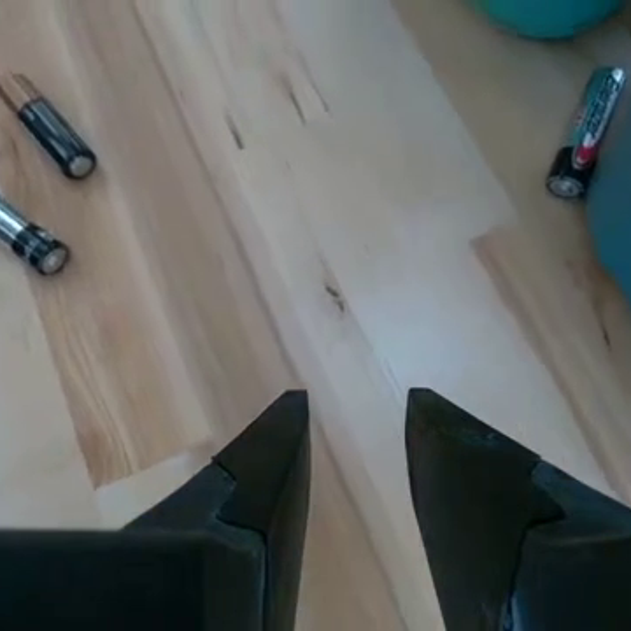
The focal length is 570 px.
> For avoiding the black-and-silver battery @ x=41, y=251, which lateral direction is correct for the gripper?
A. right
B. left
A
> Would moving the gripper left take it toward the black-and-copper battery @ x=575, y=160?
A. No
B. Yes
A
